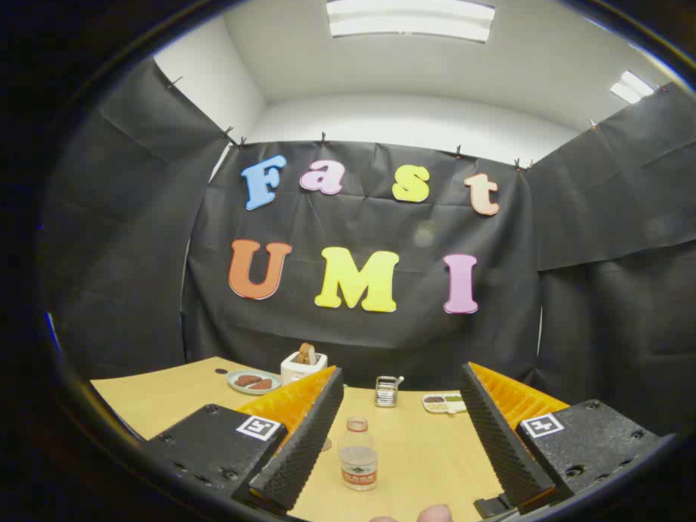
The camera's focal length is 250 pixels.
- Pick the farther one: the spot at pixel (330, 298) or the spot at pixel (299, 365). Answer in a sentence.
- The spot at pixel (330, 298) sits farther back.
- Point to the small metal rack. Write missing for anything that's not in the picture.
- (386, 391)
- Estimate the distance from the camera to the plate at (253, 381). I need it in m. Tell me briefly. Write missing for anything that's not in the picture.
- About 0.761 m.
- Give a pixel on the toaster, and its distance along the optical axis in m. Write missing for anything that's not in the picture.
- (299, 371), 0.650 m
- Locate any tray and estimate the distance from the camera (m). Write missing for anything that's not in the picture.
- (445, 402), 0.646 m
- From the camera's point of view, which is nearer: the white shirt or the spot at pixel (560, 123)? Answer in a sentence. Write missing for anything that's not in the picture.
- missing
